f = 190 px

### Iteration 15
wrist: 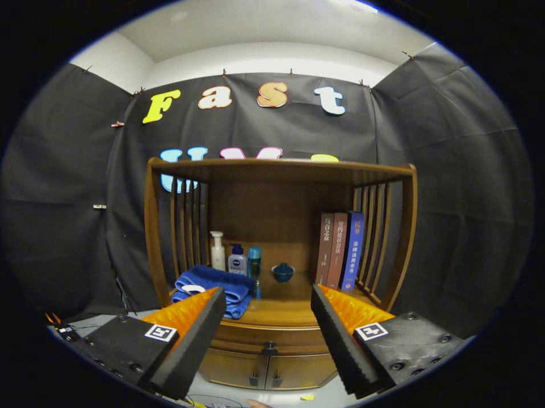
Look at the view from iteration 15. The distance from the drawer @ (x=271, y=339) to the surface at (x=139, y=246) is one hundred twelve centimetres.

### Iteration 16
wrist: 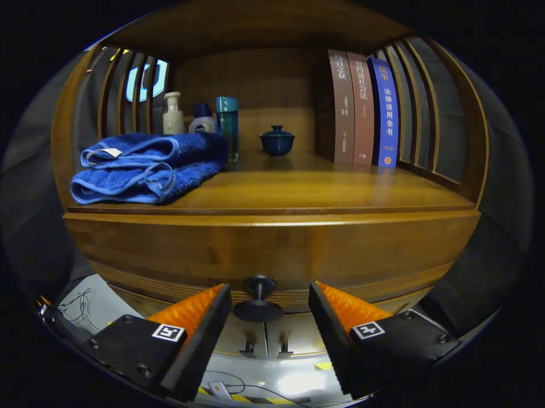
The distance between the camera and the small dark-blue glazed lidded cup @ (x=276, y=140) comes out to thirty-two centimetres.
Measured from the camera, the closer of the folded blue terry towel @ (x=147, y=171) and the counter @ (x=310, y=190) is the folded blue terry towel.

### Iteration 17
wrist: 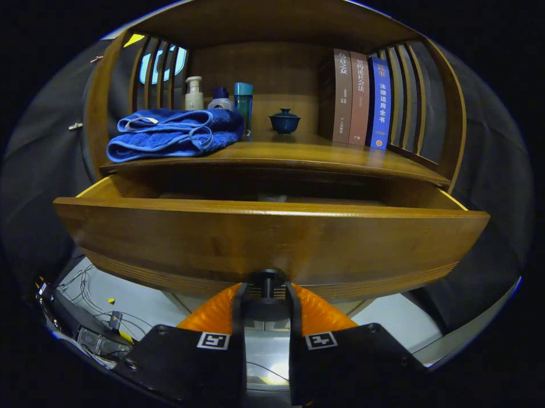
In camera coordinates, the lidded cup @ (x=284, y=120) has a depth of thirty-six centimetres.
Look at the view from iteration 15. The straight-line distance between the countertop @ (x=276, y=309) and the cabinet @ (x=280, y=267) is nineteen centimetres.
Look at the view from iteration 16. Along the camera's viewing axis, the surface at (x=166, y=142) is fifteen centimetres out.
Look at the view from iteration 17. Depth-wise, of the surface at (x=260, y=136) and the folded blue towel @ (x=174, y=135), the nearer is the folded blue towel @ (x=174, y=135).
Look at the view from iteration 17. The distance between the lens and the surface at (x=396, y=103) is twenty-eight centimetres.
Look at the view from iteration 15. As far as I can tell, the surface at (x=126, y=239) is ninety-eight centimetres from the camera.
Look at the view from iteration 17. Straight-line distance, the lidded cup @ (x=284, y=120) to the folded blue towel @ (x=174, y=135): twenty-five centimetres.
